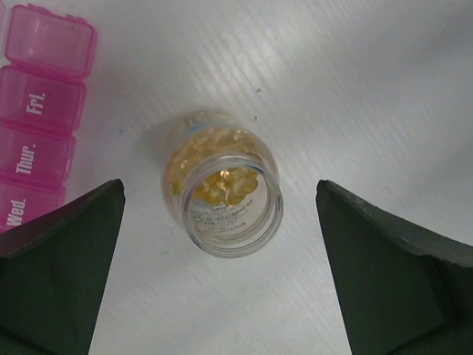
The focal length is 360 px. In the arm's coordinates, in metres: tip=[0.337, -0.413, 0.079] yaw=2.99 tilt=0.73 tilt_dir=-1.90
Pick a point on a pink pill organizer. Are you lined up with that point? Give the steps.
Pink pill organizer: at (40, 93)
Going straight down, the gripper lands at: (211, 173)
Error right in the picture ≈ -0.082 m
Error up in the picture ≈ 0.038 m
Picture right, in the arm's axes = (cos(yaw), sin(yaw)) = (cos(2.99), sin(2.99)) = (-0.989, 0.151)
Picture up, in the arm's axes = (-sin(yaw), cos(yaw)) = (-0.151, -0.989)
Move = error right * picture right + error up * picture up = -0.082 * (-0.989, 0.151) + 0.038 * (-0.151, -0.989) = (0.075, -0.050) m
Goal = tip + move = (0.337, -0.413) + (0.075, -0.050) = (0.412, -0.463) m
Length of the move = sqrt(0.075^2 + (-0.050)^2) = 0.090 m
Lined up (within 0.02 m)? 0.090 >= 0.02, so no
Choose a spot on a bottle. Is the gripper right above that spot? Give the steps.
Bottle: at (222, 193)
Going straight down, the gripper lands at: (211, 173)
Error right in the picture ≈ 0.005 m
Error up in the picture ≈ -0.010 m
Picture right, in the arm's axes = (cos(yaw), sin(yaw)) = (cos(2.99), sin(2.99)) = (-0.989, 0.151)
Picture up, in the arm's axes = (-sin(yaw), cos(yaw)) = (-0.151, -0.989)
Move = error right * picture right + error up * picture up = 0.005 * (-0.989, 0.151) + (-0.010) * (-0.151, -0.989) = (-0.003, 0.011) m
Goal = tip + move = (0.337, -0.413) + (-0.003, 0.011) = (0.334, -0.402) m
Length of the move = sqrt((-0.003)^2 + 0.011^2) = 0.011 m
Lined up (within 0.02 m)? 0.011 < 0.02, so yes
